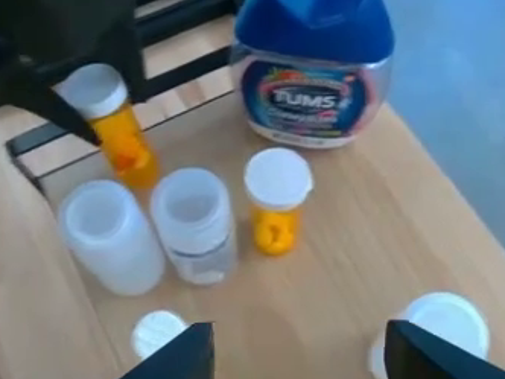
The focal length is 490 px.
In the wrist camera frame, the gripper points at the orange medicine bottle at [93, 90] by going up.
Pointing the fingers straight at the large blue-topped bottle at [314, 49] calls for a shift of 1.2 centimetres to the right and 6.4 centimetres up.
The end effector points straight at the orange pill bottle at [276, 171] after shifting 0.4 centimetres to the left and 1.8 centimetres up.
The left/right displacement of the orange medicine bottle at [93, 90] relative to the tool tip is 8.8 centimetres to the left.
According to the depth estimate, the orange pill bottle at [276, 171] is 20.0 centimetres from the camera.
